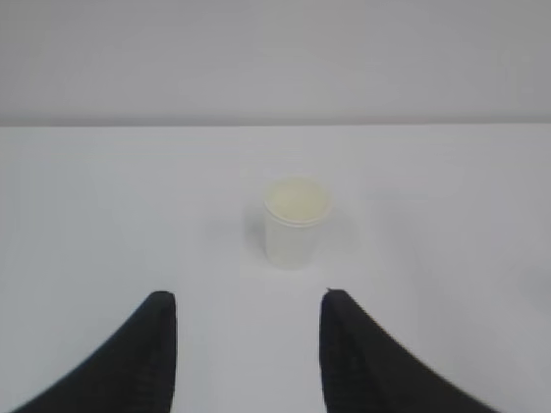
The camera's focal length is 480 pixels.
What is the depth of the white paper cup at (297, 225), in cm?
52.8
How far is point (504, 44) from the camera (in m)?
0.700
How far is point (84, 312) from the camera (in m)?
0.470
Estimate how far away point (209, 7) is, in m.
0.651
